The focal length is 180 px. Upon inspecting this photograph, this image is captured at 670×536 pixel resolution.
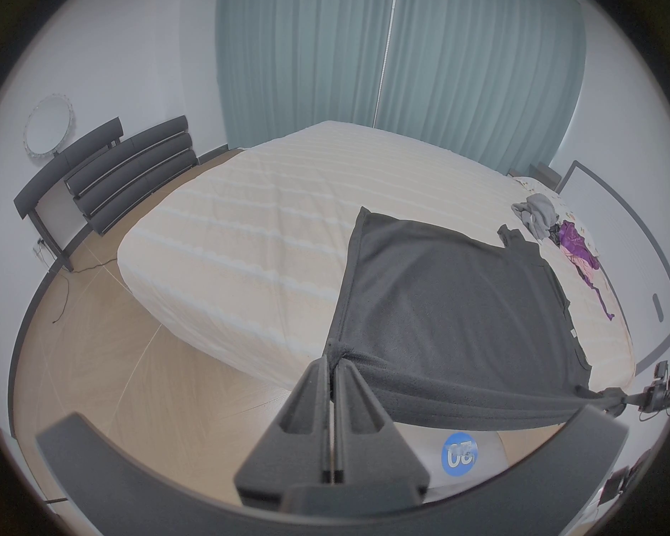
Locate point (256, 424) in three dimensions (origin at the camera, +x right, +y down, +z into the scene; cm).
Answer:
(-23.1, 46.4, 41.8)

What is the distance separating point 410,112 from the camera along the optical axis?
3.788 ft

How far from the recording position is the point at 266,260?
26.5 centimetres

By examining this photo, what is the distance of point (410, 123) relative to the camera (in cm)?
121.8

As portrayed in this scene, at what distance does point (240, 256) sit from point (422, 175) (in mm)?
621

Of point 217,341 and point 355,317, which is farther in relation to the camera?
point 217,341

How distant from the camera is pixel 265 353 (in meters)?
0.23

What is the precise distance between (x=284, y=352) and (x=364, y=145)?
2.824ft

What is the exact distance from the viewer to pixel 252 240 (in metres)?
0.29

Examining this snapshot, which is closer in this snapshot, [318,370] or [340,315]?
[318,370]

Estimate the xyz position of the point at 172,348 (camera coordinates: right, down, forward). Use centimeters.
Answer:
(-59.6, 29.8, 50.6)

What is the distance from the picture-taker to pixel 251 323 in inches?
8.48

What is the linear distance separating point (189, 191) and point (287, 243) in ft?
1.11

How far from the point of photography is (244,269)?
0.827ft

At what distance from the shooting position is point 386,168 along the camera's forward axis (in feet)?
1.81

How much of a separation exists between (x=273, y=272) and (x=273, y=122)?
205.8 centimetres

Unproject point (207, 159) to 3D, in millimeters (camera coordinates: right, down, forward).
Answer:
(-1483, -1267, 1686)

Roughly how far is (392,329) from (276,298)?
6.00 inches

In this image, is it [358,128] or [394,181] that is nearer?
[394,181]

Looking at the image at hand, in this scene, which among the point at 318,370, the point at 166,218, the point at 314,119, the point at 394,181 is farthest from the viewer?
the point at 314,119

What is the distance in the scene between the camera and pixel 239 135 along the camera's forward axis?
1723mm

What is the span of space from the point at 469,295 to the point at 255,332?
0.32 m

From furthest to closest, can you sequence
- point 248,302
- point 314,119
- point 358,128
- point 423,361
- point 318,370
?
point 314,119
point 358,128
point 248,302
point 423,361
point 318,370
